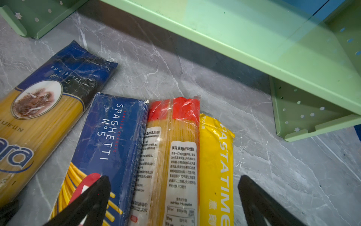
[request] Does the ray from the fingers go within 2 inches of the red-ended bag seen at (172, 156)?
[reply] yes
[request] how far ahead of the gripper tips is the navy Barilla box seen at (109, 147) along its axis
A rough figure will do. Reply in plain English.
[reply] 2 inches in the pointing direction.
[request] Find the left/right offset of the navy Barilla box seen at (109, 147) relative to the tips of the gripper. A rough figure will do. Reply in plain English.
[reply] It comes to 3 inches left.
